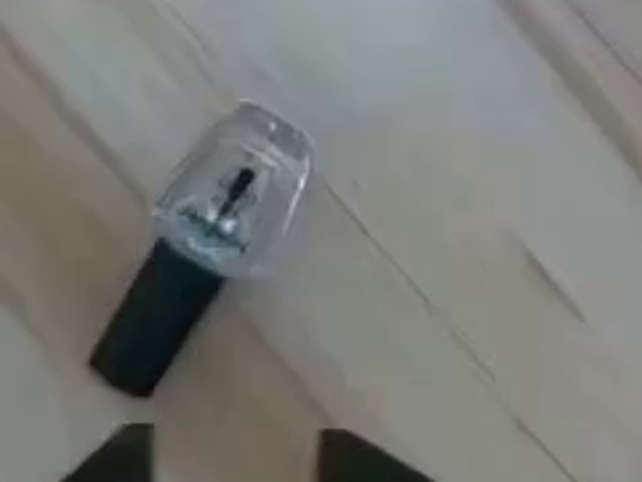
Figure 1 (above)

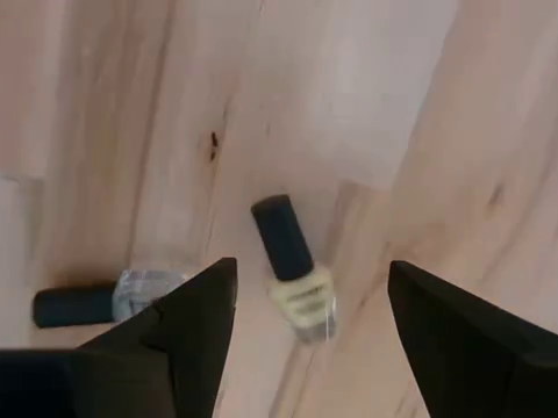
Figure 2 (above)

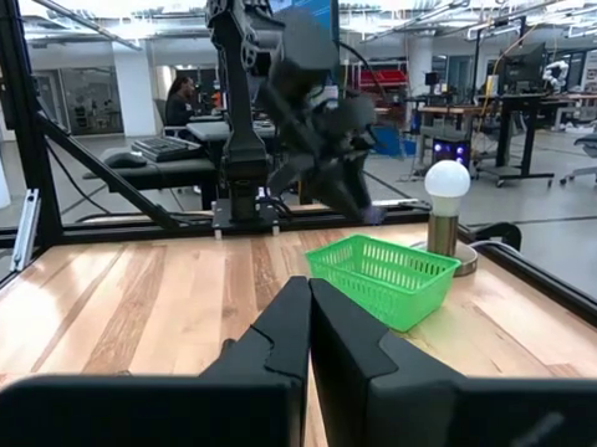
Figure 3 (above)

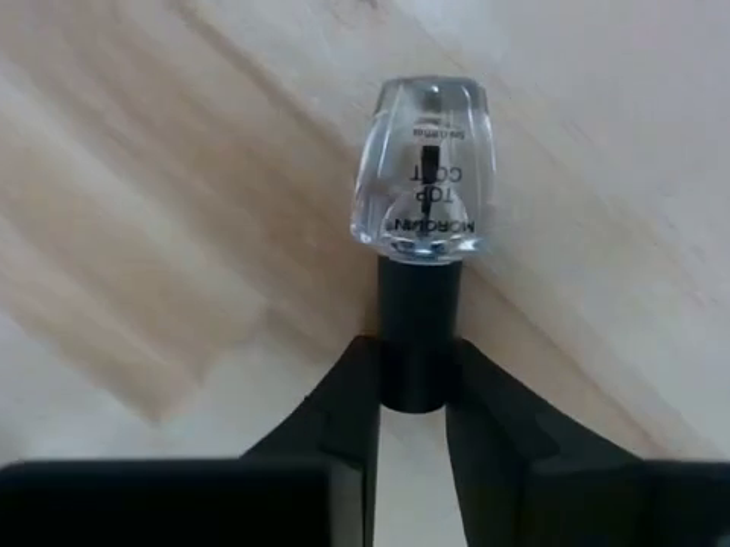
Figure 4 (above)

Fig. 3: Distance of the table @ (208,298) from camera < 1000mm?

yes

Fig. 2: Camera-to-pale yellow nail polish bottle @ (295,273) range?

149mm

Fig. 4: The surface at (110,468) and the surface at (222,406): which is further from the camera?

the surface at (222,406)

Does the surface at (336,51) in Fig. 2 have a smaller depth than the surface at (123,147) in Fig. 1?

yes

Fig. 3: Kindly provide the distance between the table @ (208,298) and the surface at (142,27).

4497mm

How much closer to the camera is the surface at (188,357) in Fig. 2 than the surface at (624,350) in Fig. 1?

126mm

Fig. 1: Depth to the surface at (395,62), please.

188mm

